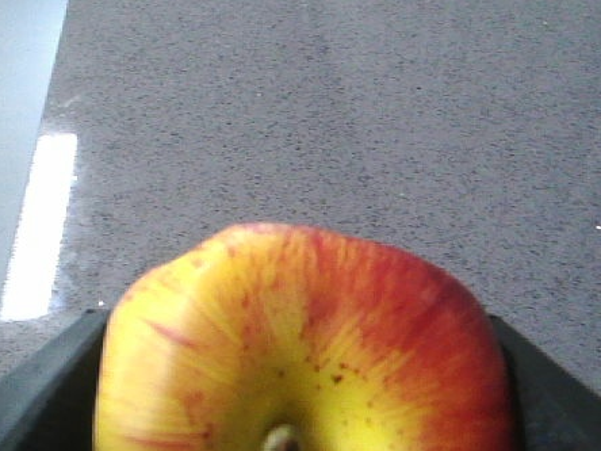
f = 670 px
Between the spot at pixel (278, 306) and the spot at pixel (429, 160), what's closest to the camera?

spot at pixel (278, 306)

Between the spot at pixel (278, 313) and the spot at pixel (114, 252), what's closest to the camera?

spot at pixel (278, 313)

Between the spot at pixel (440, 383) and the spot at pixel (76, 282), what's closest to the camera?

spot at pixel (440, 383)

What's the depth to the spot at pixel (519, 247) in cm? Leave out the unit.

51.8

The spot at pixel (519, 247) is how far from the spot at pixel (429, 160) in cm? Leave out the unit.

11.6

